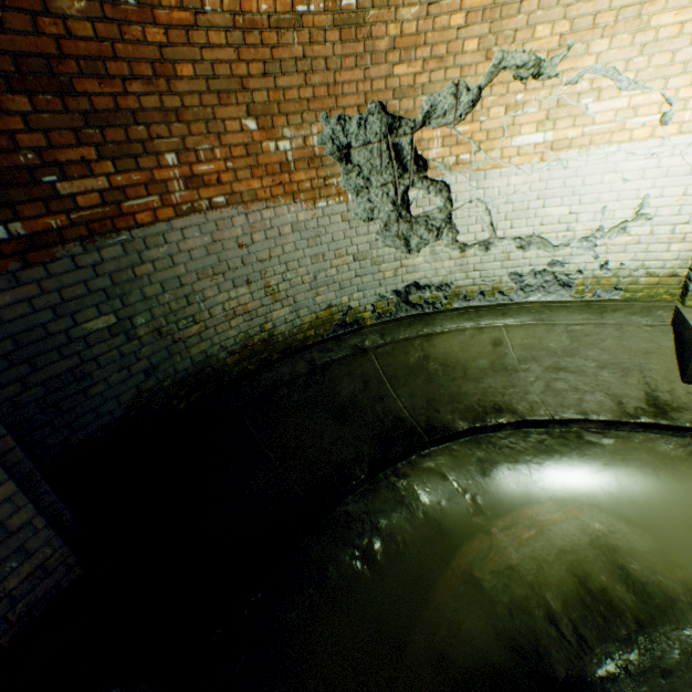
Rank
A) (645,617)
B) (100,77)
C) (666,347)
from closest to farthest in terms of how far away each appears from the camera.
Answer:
(645,617), (100,77), (666,347)

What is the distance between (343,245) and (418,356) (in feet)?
5.23

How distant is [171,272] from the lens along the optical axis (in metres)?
3.03

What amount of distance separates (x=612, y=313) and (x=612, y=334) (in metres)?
0.27

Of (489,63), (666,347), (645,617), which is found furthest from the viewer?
(666,347)

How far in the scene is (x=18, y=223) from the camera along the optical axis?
2.21 metres

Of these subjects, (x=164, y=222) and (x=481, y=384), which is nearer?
(x=164, y=222)

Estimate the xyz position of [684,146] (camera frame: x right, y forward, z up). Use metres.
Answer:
(3.17, 3.28, 1.86)

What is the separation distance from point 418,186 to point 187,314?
8.93ft

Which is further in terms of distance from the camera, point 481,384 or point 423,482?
point 481,384

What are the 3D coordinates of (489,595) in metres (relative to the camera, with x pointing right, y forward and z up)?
(0.93, 2.31, -1.62)

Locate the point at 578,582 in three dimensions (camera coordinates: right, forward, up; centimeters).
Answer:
(151, 230, -153)

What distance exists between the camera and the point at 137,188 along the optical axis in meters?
2.68

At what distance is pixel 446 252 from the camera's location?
13.8 ft

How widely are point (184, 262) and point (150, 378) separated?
3.45ft

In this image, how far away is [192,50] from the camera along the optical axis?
2.56 m

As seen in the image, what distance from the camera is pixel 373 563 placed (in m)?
2.59

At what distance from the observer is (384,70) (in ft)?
10.5

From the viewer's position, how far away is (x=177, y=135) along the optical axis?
9.02 ft

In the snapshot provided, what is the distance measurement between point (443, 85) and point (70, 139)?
3130 mm

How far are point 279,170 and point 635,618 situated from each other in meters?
4.21

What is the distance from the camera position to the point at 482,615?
7.28ft

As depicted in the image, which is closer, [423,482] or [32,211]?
[32,211]
